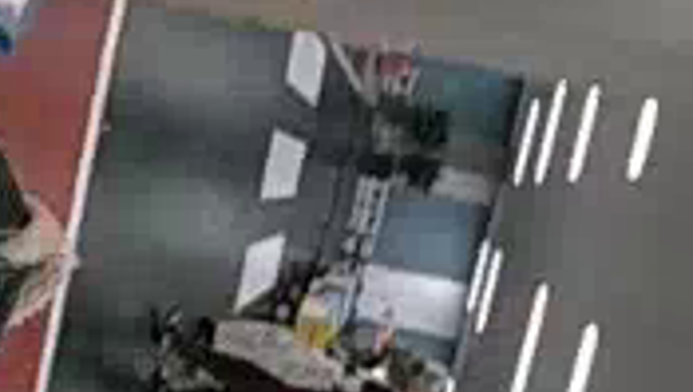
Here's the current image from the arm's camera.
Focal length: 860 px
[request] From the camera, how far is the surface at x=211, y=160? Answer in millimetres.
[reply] 4888 millimetres
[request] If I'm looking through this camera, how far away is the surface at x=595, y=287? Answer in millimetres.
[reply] 6670 millimetres
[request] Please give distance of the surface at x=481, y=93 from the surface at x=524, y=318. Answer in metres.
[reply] 6.320 metres
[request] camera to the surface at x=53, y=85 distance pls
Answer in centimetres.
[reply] 267.3 centimetres
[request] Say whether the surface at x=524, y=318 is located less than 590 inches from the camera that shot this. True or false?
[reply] true
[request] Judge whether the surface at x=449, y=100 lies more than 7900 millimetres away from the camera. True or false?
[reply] true
